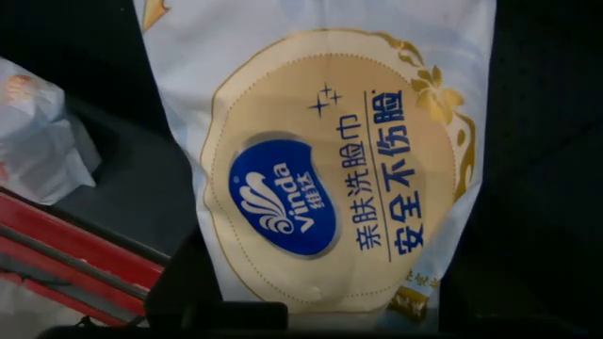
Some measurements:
- measured distance the surface at (61,185) to the surface at (169,187): 102 millimetres
- dist the surface at (12,92) to the surface at (56,239): 150 millimetres
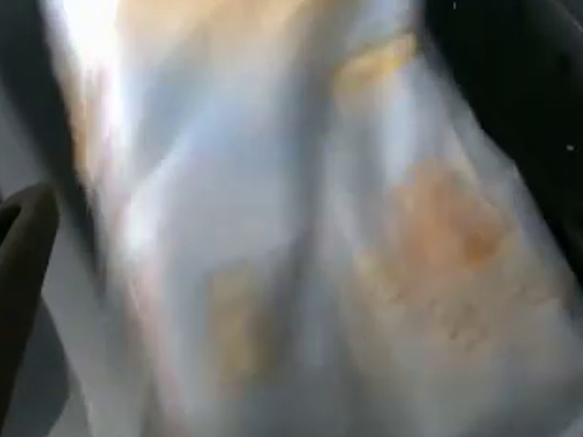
- measured distance the surface at (553,38) to the surface at (550,68): 11 millimetres
- dist the surface at (77,263) to the surface at (544,175): 181 millimetres
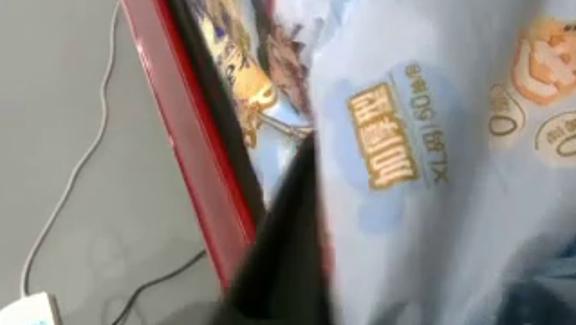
- measured distance the surface at (51,217) to the surface at (107,277): 181 millimetres
- dist the surface at (76,94) to the surface at (64,242): 333 millimetres
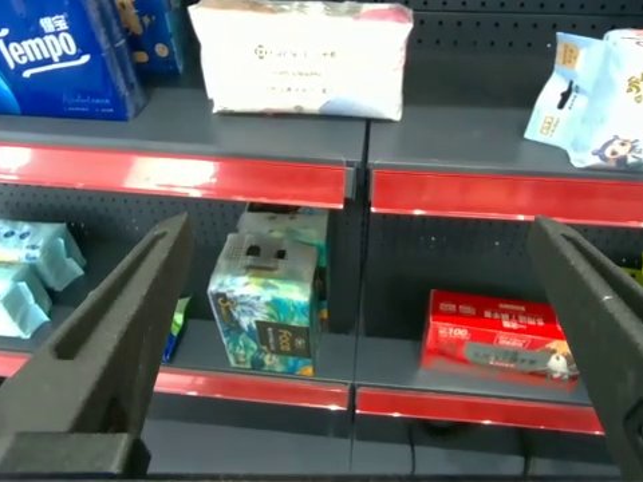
- measured distance the teal box at (267,301) to the surface at (14,351): 462 millimetres
- dist the surface at (480,24) to the surface at (239,78): 340 millimetres
